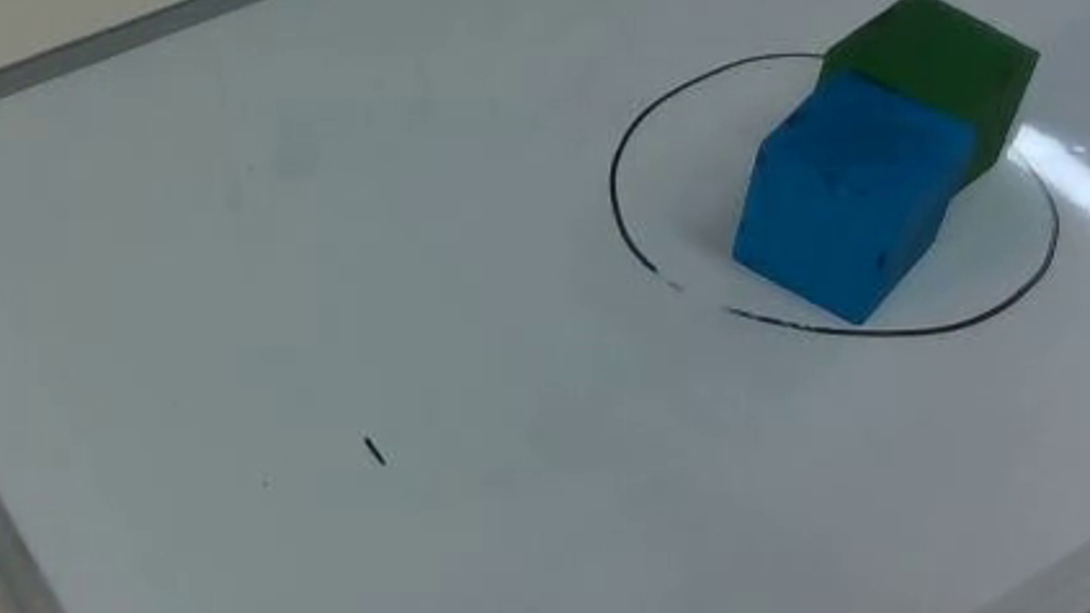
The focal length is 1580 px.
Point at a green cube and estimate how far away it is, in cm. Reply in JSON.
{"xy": [921, 50], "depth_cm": 51.3}
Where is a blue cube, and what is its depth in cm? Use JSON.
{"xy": [859, 179], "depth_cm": 47.9}
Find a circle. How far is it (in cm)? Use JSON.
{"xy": [681, 166], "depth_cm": 56.0}
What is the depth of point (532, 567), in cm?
45.2
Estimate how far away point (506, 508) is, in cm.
46.6
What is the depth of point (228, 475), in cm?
47.9
